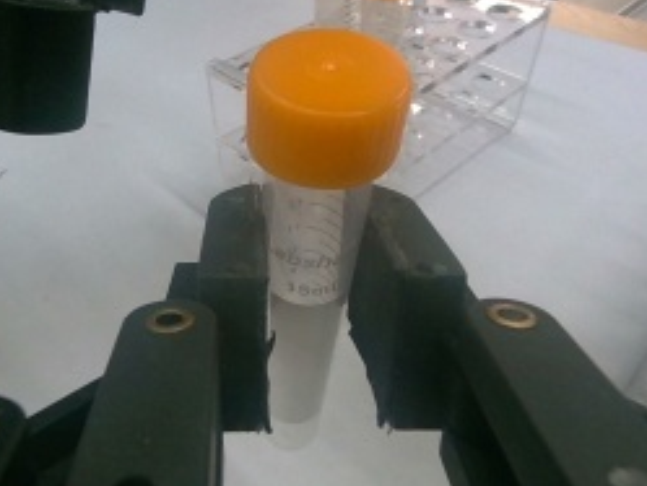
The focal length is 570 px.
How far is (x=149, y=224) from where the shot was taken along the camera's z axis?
10.86 inches

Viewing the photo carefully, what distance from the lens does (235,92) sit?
0.805 feet

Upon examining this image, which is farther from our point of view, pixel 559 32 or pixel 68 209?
pixel 559 32

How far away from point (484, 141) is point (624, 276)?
0.337 feet

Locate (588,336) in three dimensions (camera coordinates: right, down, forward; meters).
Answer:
(0.104, 0.037, 0.235)

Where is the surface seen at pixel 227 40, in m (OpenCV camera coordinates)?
(-0.073, -0.154, 0.421)

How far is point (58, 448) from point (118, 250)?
0.211m

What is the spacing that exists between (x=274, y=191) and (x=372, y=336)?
2.8 cm

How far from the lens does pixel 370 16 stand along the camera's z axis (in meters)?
0.207

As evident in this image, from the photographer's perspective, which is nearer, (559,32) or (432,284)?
(432,284)

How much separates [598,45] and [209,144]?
28.4 cm

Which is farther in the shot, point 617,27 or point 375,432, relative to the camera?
point 617,27

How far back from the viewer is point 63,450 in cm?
6.3

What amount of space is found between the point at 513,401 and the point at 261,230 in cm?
4.1

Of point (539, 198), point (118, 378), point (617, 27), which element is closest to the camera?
point (118, 378)

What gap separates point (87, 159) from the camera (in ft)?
1.023

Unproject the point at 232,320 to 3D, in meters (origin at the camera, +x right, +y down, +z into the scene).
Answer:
(-0.012, 0.010, 0.075)

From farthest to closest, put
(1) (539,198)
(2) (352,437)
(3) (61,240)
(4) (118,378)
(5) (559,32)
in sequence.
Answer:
(5) (559,32) → (1) (539,198) → (3) (61,240) → (2) (352,437) → (4) (118,378)

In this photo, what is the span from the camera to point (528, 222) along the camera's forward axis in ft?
0.925

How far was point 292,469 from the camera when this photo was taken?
19.1cm

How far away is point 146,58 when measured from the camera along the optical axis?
40.0 cm

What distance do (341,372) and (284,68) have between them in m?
0.169

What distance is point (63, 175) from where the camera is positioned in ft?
0.992
